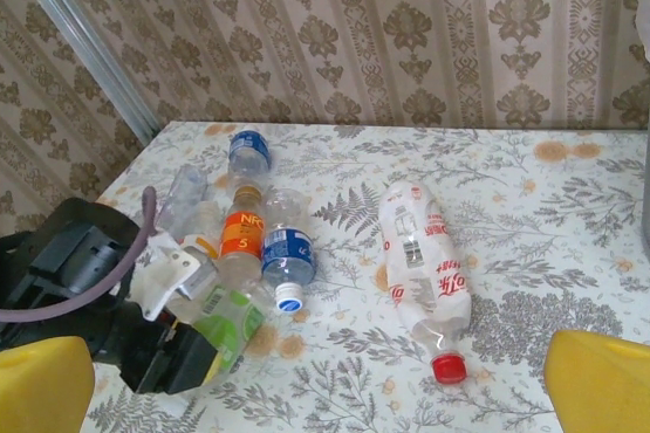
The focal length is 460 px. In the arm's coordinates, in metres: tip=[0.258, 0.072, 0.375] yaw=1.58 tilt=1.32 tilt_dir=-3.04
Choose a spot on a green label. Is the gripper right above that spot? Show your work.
Green label: at (231, 320)
Going straight down, the gripper lands: below the image
Gap right in the image ≈ -0.200 m
Gap up in the image ≈ 0.239 m
Image right, in the arm's axes = (cos(yaw), sin(yaw)) = (cos(1.58), sin(1.58)) = (-0.009, 1.000)
Image up, in the arm's axes = (-sin(yaw), cos(yaw)) = (-1.000, -0.009)
Move = gap right × image right + gap up × image up = -0.200 × (-0.009, 1.000) + 0.239 × (-1.000, -0.009) = (-0.237, -0.202) m
Target = tip + move = (0.258, 0.072) + (-0.237, -0.202) = (0.021, -0.130) m
Length of the move = √((-0.237)² + (-0.202)²) = 0.311 m
Lined up (within 0.02 m)? 0.311 ≥ 0.02, so no
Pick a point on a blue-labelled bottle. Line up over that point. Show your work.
Blue-labelled bottle: at (288, 269)
Going straight down, the gripper lands: below the image
Gap right in the image ≈ -0.136 m
Gap up in the image ≈ 0.296 m
Image right, in the arm's axes = (cos(yaw), sin(yaw)) = (cos(1.58), sin(1.58)) = (-0.009, 1.000)
Image up, in the arm's axes = (-sin(yaw), cos(yaw)) = (-1.000, -0.009)
Move = gap right × image right + gap up × image up = -0.136 × (-0.009, 1.000) + 0.296 × (-1.000, -0.009) = (-0.295, -0.139) m
Target = tip + move = (0.258, 0.072) + (-0.295, -0.139) = (-0.037, -0.067) m
Length of the move = √((-0.295)² + (-0.139)²) = 0.326 m
Lined up before the move (within 0.02 m)? 0.326 ≥ 0.02, so no
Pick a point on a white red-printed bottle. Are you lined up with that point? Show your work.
White red-printed bottle: at (429, 290)
Going straight down, the gripper lands: below the image
Gap right in the image ≈ 0.015 m
Gap up in the image ≈ 0.247 m
Image right, in the arm's axes = (cos(yaw), sin(yaw)) = (cos(1.58), sin(1.58)) = (-0.009, 1.000)
Image up, in the arm's axes = (-sin(yaw), cos(yaw)) = (-1.000, -0.009)
Move = gap right × image right + gap up × image up = 0.015 × (-0.009, 1.000) + 0.247 × (-1.000, -0.009) = (-0.247, 0.013) m
Target = tip + move = (0.258, 0.072) + (-0.247, 0.013) = (0.011, 0.085) m
Length of the move = √((-0.247)² + 0.013²) = 0.247 m
Lined up (within 0.02 m)? 0.247 ≥ 0.02, so no
